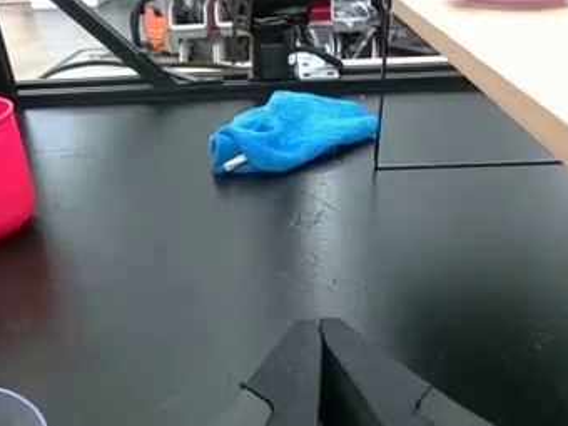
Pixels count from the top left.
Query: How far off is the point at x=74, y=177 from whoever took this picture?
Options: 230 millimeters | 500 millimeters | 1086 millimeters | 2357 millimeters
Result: 500 millimeters
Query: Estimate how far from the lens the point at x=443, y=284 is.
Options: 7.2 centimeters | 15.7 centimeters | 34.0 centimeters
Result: 34.0 centimeters
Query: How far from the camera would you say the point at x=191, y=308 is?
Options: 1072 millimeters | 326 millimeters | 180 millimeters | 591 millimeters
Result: 326 millimeters
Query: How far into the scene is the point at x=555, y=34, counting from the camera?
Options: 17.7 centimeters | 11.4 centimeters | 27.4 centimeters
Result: 27.4 centimeters
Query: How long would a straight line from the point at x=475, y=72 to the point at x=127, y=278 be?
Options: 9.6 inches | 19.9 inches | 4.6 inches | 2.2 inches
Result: 9.6 inches
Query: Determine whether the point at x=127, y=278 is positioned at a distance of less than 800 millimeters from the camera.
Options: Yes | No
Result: Yes
